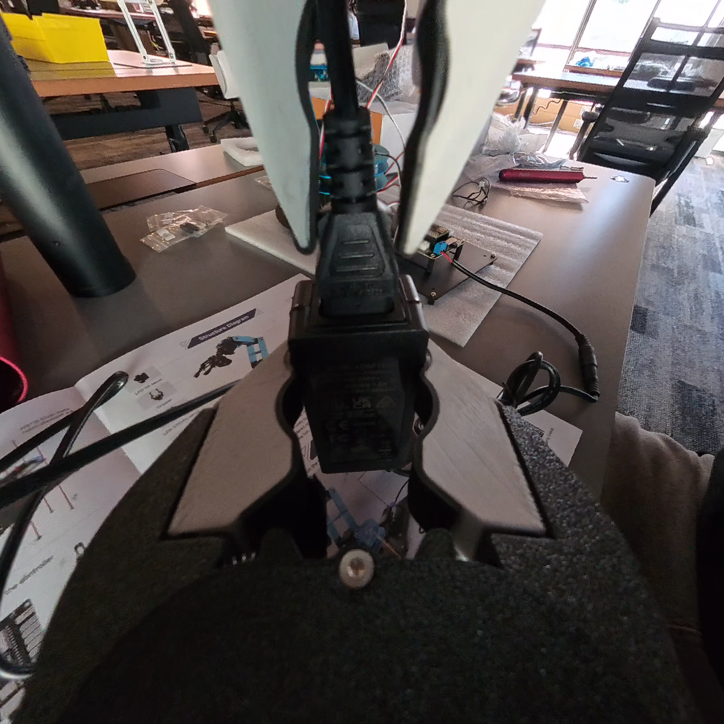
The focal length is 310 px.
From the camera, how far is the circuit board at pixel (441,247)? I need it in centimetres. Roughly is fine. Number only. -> 32
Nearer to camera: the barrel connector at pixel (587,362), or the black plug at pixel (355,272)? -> black plug
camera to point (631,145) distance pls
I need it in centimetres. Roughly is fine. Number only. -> 182
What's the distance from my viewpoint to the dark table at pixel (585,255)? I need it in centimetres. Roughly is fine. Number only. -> 40
